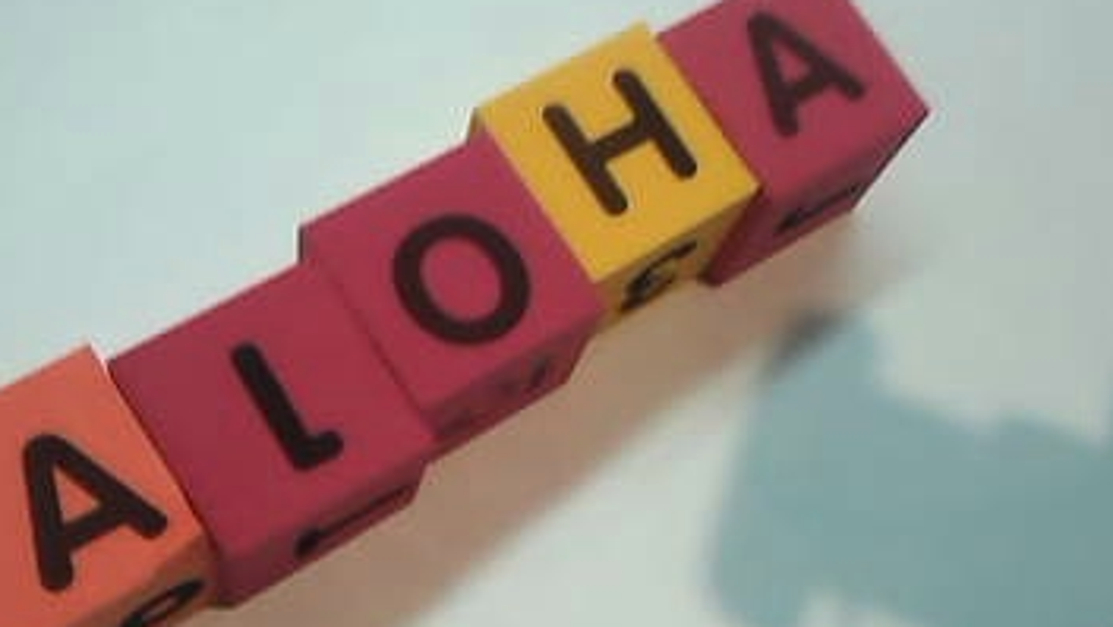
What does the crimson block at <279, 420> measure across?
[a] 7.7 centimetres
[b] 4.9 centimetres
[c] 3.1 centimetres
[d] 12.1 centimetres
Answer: [b]
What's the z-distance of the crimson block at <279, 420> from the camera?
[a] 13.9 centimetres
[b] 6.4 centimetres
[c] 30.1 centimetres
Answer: [c]
